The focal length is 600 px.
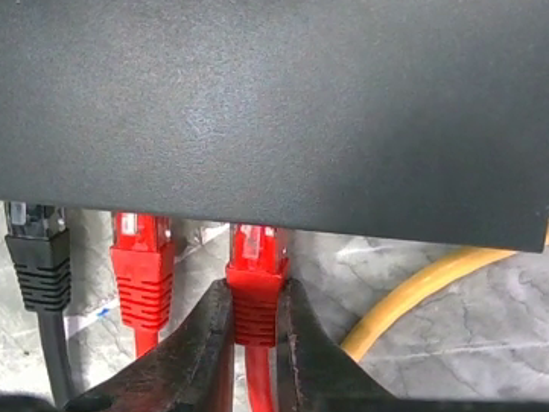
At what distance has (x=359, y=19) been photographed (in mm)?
107

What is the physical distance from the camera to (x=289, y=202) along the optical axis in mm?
119

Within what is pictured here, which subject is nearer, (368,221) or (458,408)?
(458,408)

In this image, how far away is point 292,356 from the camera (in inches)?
3.62

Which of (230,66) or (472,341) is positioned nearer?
(230,66)

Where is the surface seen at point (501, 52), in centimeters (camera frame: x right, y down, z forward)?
(4.0, -2.7, 10.5)

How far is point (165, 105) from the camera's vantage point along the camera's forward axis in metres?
0.117

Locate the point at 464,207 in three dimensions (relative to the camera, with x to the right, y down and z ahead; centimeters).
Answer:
(3.6, 0.0, 11.3)

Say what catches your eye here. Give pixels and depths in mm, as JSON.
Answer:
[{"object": "red plug", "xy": [256, 271], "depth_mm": 134}, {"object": "flat black TP-LINK box", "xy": [206, 55], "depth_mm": 113}, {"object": "black plug", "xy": [38, 256], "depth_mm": 147}]

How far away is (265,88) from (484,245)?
0.051 m

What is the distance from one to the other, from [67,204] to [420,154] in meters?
0.074

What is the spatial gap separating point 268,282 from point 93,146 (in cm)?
4.7

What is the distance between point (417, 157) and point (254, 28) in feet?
0.126

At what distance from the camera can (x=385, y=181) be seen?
0.377 ft

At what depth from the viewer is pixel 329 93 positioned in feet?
0.366

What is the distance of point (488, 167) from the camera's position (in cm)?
11.1

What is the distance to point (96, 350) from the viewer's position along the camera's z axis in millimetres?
171

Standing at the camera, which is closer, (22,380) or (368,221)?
(368,221)
